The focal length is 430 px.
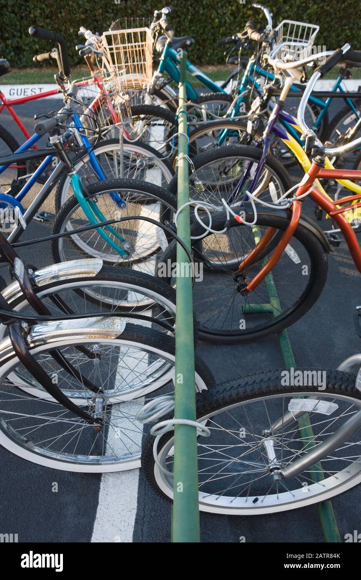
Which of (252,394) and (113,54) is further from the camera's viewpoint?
(113,54)

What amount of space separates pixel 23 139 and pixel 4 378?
4.41 metres

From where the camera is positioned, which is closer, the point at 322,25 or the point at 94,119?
the point at 94,119

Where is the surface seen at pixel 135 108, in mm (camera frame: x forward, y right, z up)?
(3809, -404, 1621)

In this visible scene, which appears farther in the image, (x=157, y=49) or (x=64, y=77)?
(x=157, y=49)

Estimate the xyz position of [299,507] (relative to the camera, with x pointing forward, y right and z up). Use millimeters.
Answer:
(2154, 599, -1096)

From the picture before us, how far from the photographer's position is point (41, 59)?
10.5 feet

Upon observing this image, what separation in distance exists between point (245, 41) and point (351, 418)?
3.80 m

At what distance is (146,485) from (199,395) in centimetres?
95

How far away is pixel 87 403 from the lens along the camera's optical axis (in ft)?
8.36

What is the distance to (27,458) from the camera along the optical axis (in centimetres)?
225

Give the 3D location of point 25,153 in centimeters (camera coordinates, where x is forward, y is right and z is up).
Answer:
(238, -87, 76)

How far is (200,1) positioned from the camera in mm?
6758

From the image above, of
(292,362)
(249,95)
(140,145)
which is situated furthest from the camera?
(249,95)

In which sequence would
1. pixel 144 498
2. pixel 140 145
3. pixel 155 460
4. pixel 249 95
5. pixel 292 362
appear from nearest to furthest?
1. pixel 155 460
2. pixel 144 498
3. pixel 292 362
4. pixel 140 145
5. pixel 249 95

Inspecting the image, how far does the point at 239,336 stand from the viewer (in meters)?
3.00

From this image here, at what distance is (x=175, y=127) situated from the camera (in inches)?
150

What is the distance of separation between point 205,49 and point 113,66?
4869 millimetres

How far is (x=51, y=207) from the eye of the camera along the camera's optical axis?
4496 mm

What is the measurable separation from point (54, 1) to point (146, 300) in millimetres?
6140

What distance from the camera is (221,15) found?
6.91m

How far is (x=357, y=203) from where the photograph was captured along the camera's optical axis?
277cm

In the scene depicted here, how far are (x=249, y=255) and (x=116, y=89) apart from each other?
1644mm
